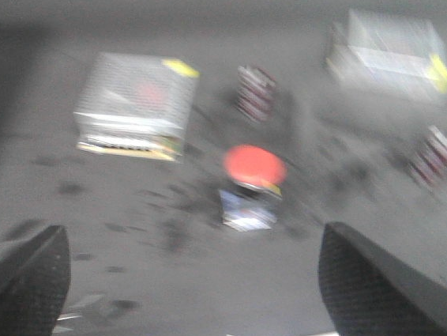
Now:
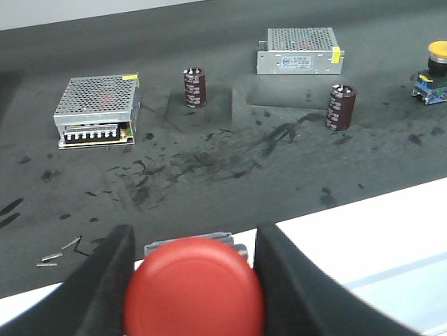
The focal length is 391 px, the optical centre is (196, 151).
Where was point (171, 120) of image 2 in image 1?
[221, 131]
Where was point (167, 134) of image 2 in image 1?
[214, 151]
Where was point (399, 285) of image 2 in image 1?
out of view
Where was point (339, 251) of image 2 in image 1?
out of view
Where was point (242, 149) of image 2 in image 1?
[302, 193]
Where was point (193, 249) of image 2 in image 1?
moved
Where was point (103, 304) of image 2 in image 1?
on the gripper
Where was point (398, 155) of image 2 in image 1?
out of view
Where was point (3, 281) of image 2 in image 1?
out of view
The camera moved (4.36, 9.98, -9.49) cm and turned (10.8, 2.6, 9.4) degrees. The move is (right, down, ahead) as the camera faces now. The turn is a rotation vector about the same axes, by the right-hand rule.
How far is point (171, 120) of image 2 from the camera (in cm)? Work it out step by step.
Match in image 1: (221, 131)
Lens distortion: small
With the camera's turn undone = (221, 131) rotated by (-10.8, -2.6, -9.4) degrees = (206, 202)
Shift in y = 202 - 120 = 82 px
Pixels from centre = 202 - 151 = 51 px
Depth = (focal length × move down - pixels from centre × move ahead) / shift = (391 × 9.98 - 51 × (-9.49)) / 82 = (3902.18 - (-483.99)) / 82 = 4386.17 / 82 = 53.5 cm
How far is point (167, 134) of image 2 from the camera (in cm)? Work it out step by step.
Match in image 1: (214, 151)
Lens distortion: small
With the camera's turn undone = (214, 151) rotated by (-10.8, -2.6, -9.4) degrees = (202, 224)
Shift in y = 224 - 134 = 90 px
Pixels from centre = 224 - 151 = 73 px
Depth = (focal length × move down - pixels from centre × move ahead) / shift = (391 × 9.98 - 73 × (-9.49)) / 90 = (3902.18 - (-692.77)) / 90 = 4594.95 / 90 = 51.1 cm
